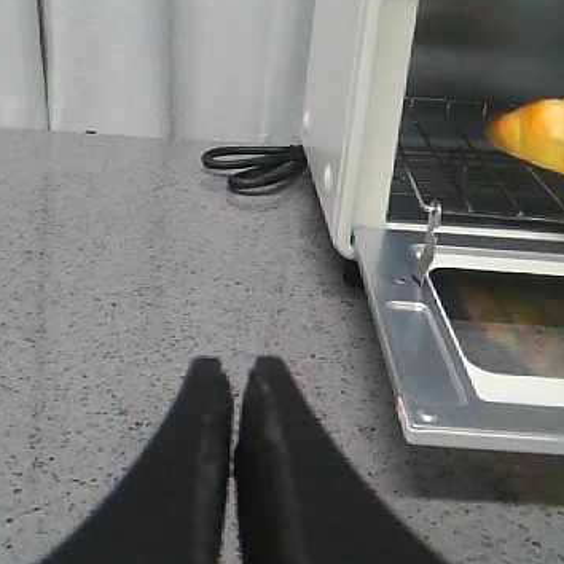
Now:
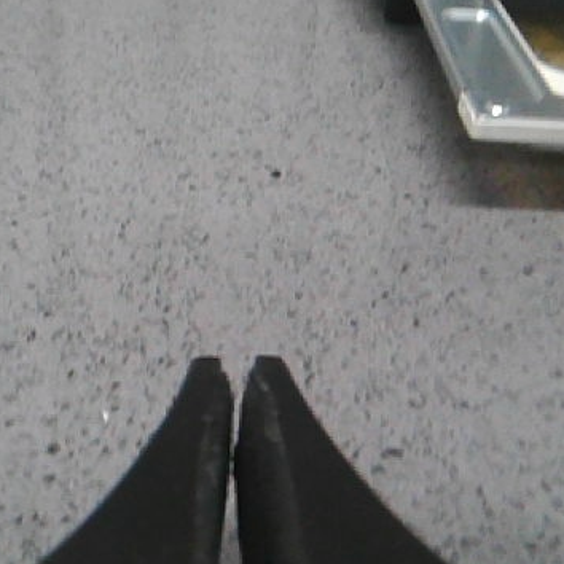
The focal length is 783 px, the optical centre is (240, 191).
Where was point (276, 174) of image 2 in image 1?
hidden
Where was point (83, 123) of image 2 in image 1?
[71, 400]
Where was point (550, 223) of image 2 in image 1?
[481, 515]
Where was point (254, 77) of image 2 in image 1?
[225, 346]
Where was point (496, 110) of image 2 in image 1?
[427, 418]
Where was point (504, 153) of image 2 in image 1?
hidden
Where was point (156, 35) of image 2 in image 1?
[140, 298]
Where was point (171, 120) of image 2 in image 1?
[149, 396]
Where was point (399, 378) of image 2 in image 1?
out of view
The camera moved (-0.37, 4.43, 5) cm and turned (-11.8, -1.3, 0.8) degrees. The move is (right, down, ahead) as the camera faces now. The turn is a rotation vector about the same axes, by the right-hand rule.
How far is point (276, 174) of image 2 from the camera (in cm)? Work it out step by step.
In image 1: hidden, so can't triangulate
Depth by eye ≈ 27.0 cm
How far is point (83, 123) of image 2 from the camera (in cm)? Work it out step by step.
In image 1: (71, 400)
Lens distortion: small
With the camera's turn undone = (71, 400) rotated by (11.8, 1.3, -0.8) degrees = (96, 236)
Disparity in y = 236 − 123 = 113 px
Pixels from centre = 236 − 191 = 45 px
Depth = (focal length × move down − pixels from centre × move ahead) / disparity = (783 × 4.43 − 45 × 5) / 113 = (3468.69 − 225) / 113 = 3243.69 / 113 = 28.7 cm
